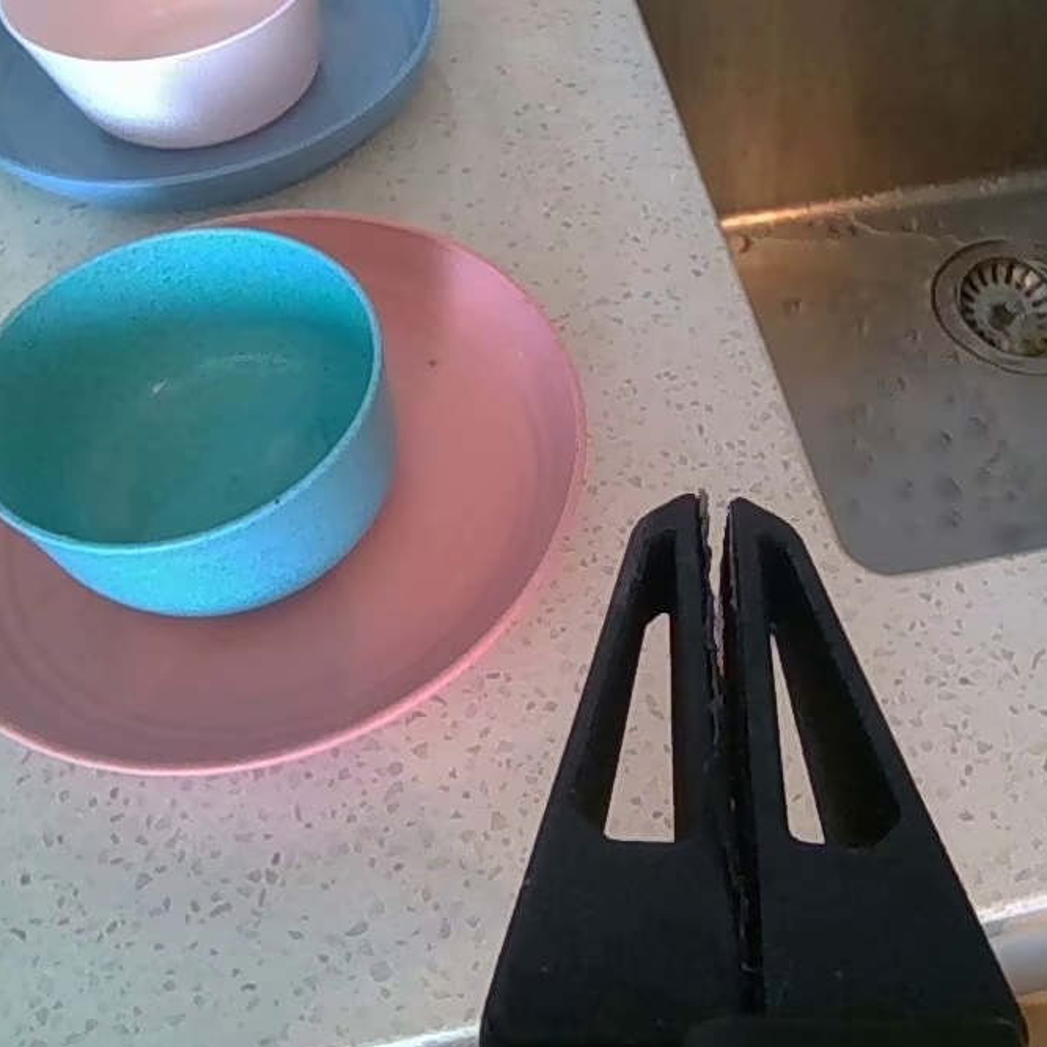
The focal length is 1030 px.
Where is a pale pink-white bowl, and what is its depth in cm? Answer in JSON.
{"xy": [184, 73], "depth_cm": 36.8}
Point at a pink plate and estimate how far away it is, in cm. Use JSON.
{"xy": [142, 694], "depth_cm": 29.3}
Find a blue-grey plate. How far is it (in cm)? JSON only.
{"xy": [24, 128], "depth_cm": 39.4}
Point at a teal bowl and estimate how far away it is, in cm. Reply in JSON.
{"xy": [178, 437], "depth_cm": 32.6}
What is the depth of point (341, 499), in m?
0.273
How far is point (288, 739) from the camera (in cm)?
27.6
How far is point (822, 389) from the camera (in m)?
0.646
